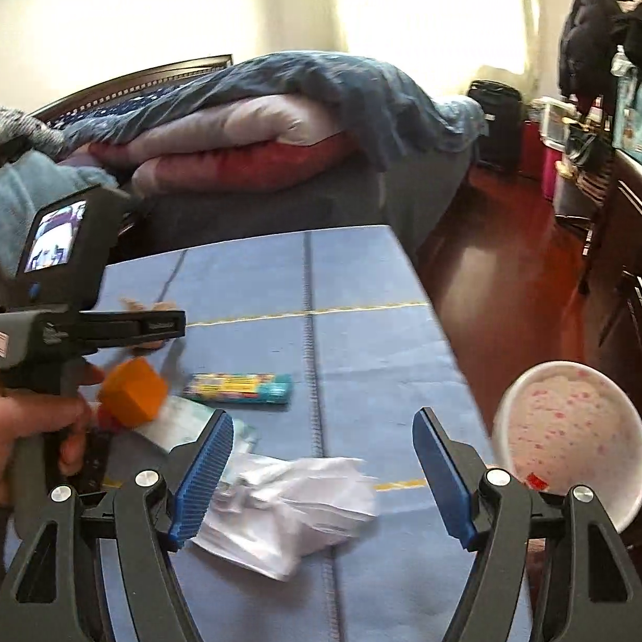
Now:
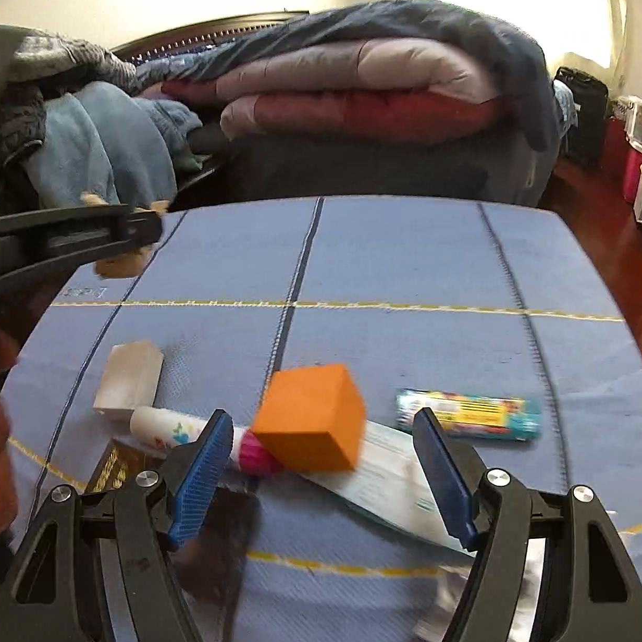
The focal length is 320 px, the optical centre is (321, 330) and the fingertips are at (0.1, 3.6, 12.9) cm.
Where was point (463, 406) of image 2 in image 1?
[226, 381]
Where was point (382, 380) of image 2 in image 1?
[187, 370]
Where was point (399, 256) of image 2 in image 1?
[224, 286]
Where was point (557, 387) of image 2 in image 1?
[321, 365]
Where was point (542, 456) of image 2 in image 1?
[294, 416]
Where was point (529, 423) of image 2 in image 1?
[276, 389]
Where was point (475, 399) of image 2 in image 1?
[237, 376]
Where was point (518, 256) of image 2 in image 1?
[322, 269]
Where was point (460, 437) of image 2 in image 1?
[229, 403]
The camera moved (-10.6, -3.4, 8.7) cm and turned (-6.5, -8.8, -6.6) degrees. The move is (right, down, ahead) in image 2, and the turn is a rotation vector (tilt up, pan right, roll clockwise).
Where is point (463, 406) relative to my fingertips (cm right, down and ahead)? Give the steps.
Same point in image 1: (226, 381)
Lens distortion: too large to triangulate
Depth: about 14.7 cm
Right of the camera: about 7.2 cm
Down from the camera: about 3.8 cm
Offset = (right, down, depth) - fingertips = (7.2, 3.8, 14.7) - (0.1, 3.6, 12.9) = (7.1, 0.2, 1.8) cm
Would the fingertips close on that exact spot? no
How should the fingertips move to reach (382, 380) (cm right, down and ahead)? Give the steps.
Same point in image 1: (187, 370)
Lens distortion: too large to triangulate
Depth: about 17.6 cm
Right of the camera = (x - centre x) * depth / focal length = (382 - 321) * 17.6 / 320 = 3.4 cm
Down from the camera = (y - centre y) * depth / focal length = (380 - 330) * 17.6 / 320 = 2.8 cm
Offset = (right, down, depth) - fingertips = (3.4, 2.8, 17.6) - (0.1, 3.6, 12.9) = (3.3, -0.8, 4.7) cm
Would the fingertips close on that exact spot? no
